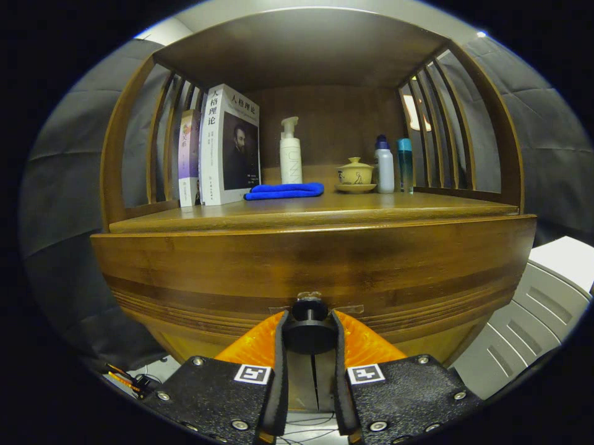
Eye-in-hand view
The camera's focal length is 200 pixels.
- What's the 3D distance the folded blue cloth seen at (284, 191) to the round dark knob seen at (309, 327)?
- Roughly 28.4 cm in a straight line.
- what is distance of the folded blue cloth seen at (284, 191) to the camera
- The camera is 35.8 cm from the folded blue cloth seen at (284, 191).
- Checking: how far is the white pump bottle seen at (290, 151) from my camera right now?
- About 38.4 cm.
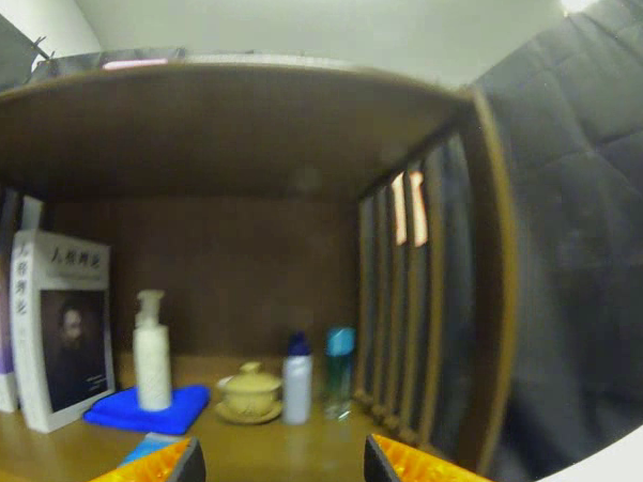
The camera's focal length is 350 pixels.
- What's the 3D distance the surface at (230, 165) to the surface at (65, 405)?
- Roughly 39.0 cm in a straight line.
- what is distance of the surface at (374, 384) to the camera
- The camera is 41.4 cm from the surface at (374, 384).
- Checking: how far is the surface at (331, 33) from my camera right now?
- About 197.6 cm.
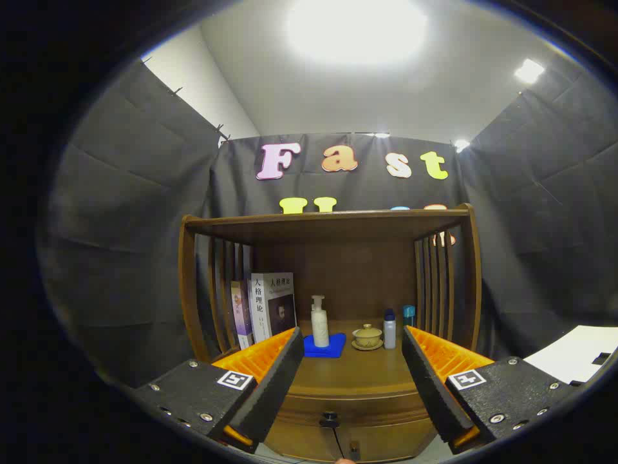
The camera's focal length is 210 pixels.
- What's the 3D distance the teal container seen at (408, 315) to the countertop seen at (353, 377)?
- Roughly 24.7 cm in a straight line.
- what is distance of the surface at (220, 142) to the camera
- The camera is 132.5 cm from the surface at (220, 142).
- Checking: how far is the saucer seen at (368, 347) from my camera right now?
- About 45.8 cm.
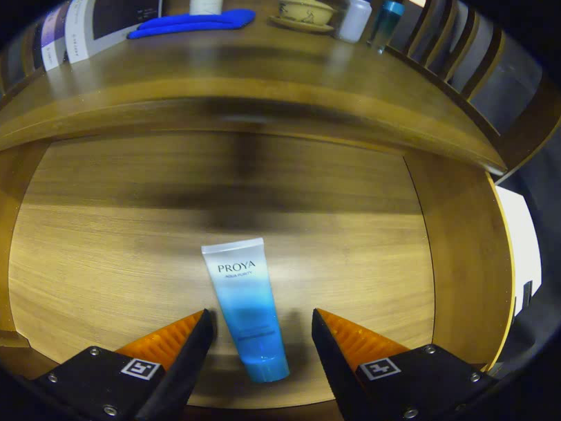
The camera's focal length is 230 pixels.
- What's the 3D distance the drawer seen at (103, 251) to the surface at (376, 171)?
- Roughly 28.8 cm in a straight line.
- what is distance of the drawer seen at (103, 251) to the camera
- The camera is 14.6 cm from the drawer seen at (103, 251).
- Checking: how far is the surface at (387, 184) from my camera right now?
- About 23.4 cm.
